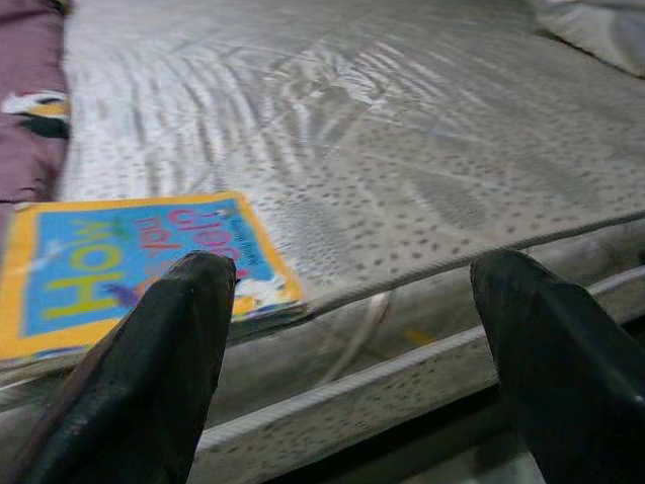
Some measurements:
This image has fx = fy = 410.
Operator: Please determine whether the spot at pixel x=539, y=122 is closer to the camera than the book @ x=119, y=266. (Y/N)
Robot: N
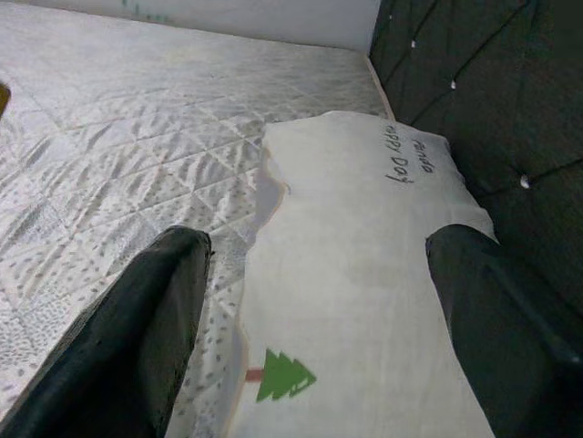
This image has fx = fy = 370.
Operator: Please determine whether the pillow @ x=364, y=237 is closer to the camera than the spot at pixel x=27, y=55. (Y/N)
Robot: Y
